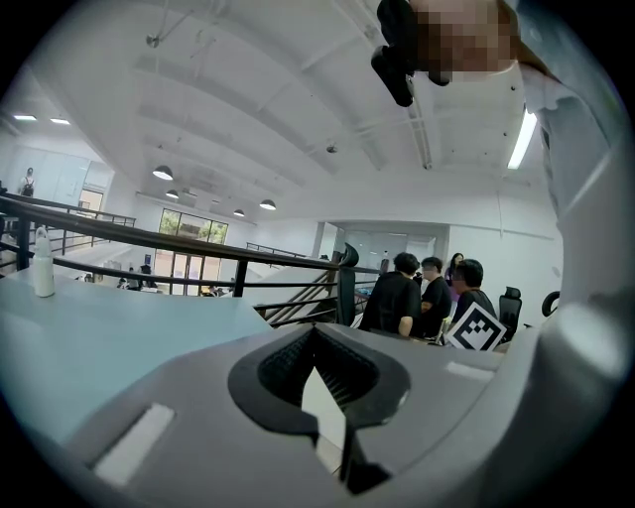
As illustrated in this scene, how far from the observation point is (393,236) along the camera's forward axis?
403.3 centimetres

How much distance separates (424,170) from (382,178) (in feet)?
3.084

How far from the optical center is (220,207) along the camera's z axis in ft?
17.782

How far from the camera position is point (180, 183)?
4420 millimetres

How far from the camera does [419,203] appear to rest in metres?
2.567

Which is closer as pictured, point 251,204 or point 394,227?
point 394,227

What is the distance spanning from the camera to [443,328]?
1.201 m

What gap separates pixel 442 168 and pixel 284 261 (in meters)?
3.438

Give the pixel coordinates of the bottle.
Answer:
[43,264]

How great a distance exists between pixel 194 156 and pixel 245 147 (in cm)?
184.7

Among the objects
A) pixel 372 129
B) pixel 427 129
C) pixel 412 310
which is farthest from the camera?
pixel 372 129

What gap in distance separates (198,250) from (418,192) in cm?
350.1

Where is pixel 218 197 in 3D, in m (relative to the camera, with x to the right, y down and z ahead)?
(-3.826, -2.169, 5.360)

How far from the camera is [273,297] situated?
272.4 cm

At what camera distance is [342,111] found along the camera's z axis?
2045 millimetres

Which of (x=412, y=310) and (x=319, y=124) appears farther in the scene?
(x=319, y=124)

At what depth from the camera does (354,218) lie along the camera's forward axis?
355.4cm

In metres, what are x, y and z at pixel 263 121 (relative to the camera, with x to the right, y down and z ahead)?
(-1.032, -2.679, 2.468)
